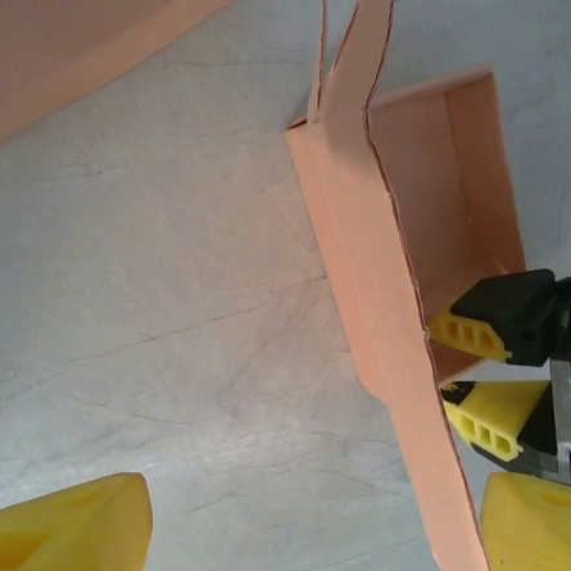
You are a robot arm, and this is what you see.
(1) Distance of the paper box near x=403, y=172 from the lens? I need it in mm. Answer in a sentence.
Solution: It's about 285 mm away.
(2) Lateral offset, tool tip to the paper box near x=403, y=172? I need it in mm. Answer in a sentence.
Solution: I'd say 52 mm to the right.
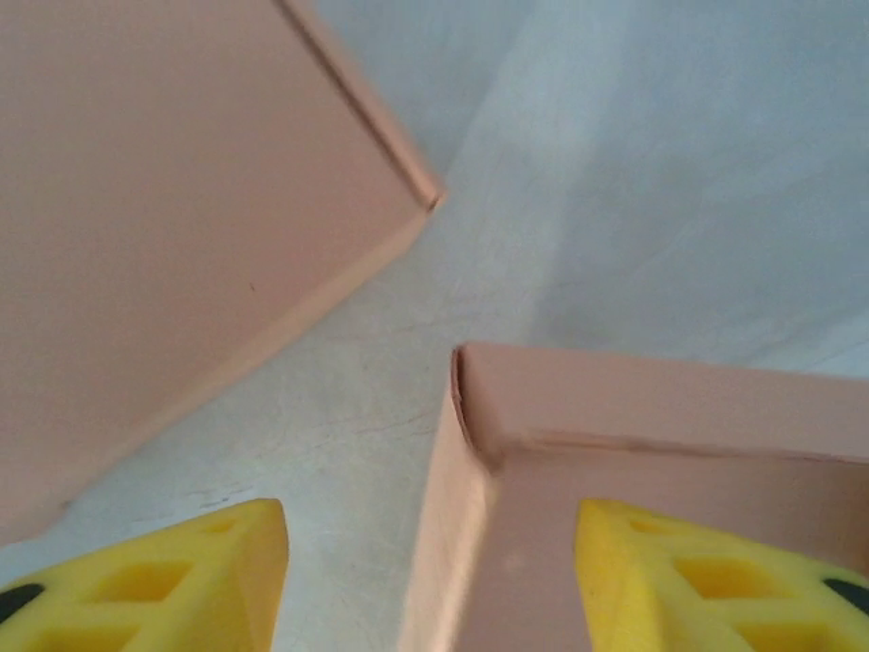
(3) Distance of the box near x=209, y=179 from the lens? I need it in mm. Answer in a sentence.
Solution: It's about 131 mm away.
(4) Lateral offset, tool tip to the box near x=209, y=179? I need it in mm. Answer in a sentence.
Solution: I'd say 54 mm to the left.
